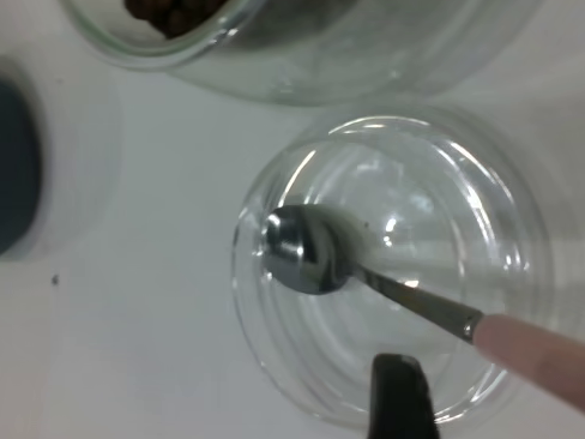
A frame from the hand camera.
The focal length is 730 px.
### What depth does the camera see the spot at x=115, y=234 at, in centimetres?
28.3 centimetres

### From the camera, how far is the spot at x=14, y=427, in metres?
0.342 metres

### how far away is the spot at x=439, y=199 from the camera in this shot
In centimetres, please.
19.1 centimetres

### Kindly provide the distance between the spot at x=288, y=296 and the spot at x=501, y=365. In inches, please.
3.0 inches

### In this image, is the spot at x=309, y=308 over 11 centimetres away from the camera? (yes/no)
yes

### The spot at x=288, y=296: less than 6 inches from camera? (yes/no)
no

